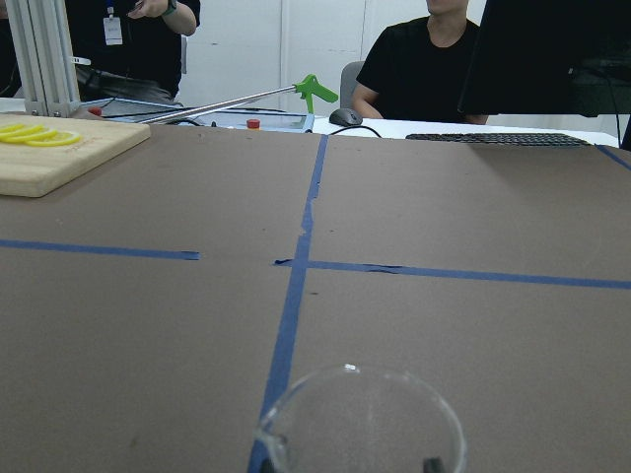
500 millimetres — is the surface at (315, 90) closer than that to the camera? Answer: No.
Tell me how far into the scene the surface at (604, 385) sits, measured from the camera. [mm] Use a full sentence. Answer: The distance between the lens and the surface at (604, 385) is 225 millimetres.
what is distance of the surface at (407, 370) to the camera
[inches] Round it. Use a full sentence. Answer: The surface at (407, 370) lies at roughly 9 inches from the camera.
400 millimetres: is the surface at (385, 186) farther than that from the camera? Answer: Yes.
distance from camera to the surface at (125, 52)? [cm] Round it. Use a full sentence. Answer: The range from the camera to the surface at (125, 52) is 154 centimetres.
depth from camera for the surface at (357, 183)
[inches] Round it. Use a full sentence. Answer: The range from the camera to the surface at (357, 183) is 19 inches.
